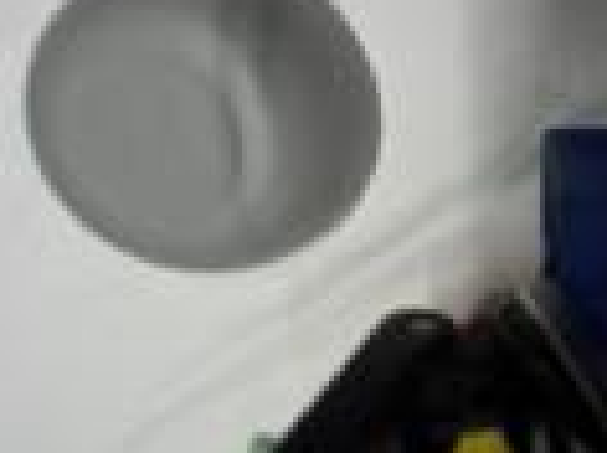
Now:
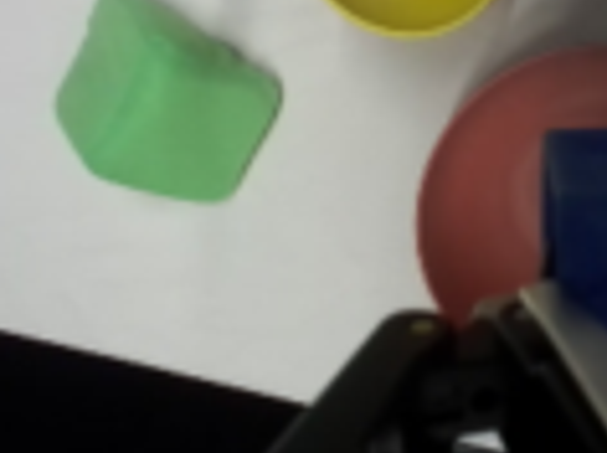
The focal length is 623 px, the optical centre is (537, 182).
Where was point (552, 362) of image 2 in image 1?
on the gripper
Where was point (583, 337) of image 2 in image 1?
on the gripper
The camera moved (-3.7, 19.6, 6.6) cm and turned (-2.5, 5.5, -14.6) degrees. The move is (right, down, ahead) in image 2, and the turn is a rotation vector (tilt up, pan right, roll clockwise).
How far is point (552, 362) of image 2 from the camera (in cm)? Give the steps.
Match in image 1: it moves with the camera, so can't triangulate
Depth by eye ≈ 9.6 cm
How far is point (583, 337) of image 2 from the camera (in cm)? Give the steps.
Match in image 1: it moves with the camera, so can't triangulate
Depth by eye ≈ 9.7 cm
